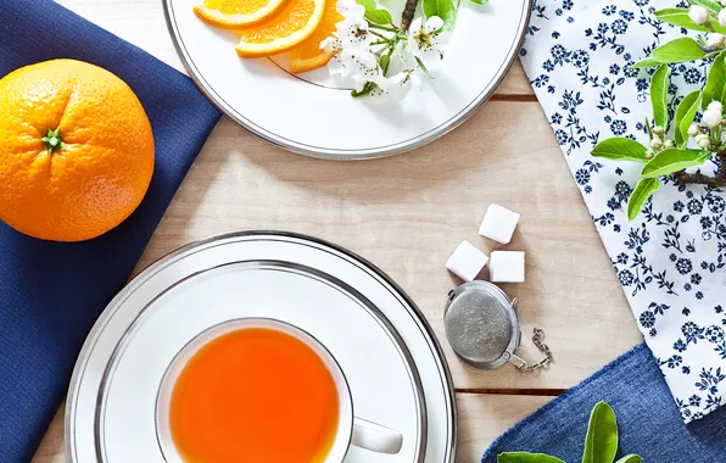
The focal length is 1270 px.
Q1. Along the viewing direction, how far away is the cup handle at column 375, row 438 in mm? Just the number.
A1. 571

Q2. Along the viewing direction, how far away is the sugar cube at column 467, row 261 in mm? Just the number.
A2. 611

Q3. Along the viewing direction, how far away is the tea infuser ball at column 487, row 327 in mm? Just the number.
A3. 605

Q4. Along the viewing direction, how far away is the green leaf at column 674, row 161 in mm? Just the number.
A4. 587

